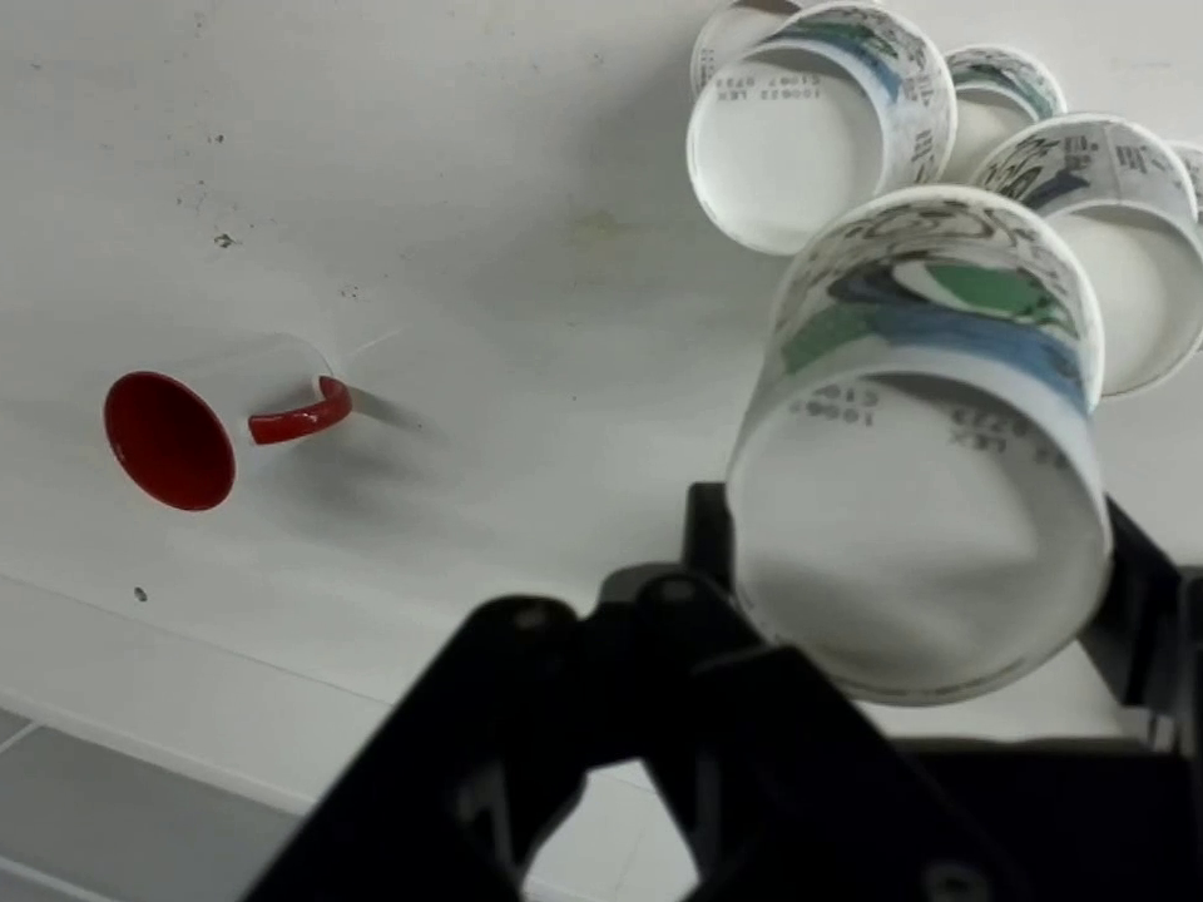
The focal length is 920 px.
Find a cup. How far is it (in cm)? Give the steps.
Position in the image: (206, 415)
Edge pixels: (189, 360), (261, 466)
Apparent span = √((261 − 189)² + (466 − 360)²) = 128 px
Physical span ≈ 7.1 cm
Depth = focal length × physical span / apparent span = 920 × 7.1 / 128 = 51.0 cm
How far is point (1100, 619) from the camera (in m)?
0.146
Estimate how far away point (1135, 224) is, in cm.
25.4
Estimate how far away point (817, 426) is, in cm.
14.7
